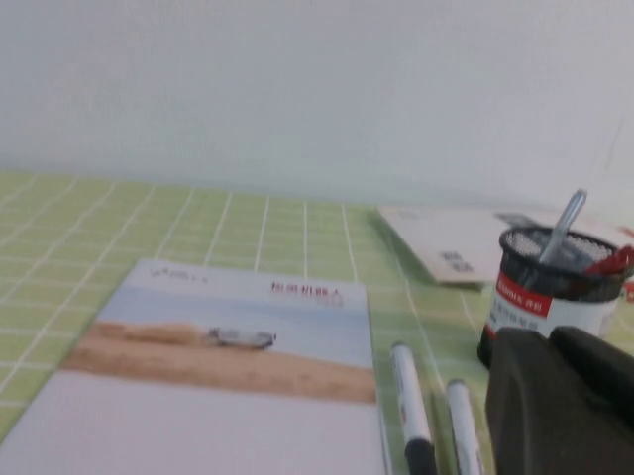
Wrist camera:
Please report the distance between the lens and the spot at column 190, row 209.
a: 149 cm b: 71 cm
b
what's the real distance the spot at column 591, row 310 to the spot at column 190, row 209
a: 21 cm b: 46 cm
b
Please report the distance between the lens and the spot at column 200, row 363.
a: 21 cm b: 5 cm c: 42 cm d: 11 cm
c
Compute the depth difference, the spot at column 507, row 216 minus the spot at column 42, row 258.
a: 19 cm b: 31 cm
a
How much further from the camera does the spot at column 375, row 101 appear to be than the spot at column 19, row 341?
a: 12 cm b: 32 cm c: 20 cm d: 8 cm
b
Distance of the spot at column 591, row 310 from the lens?
a: 18 cm b: 40 cm c: 9 cm
b
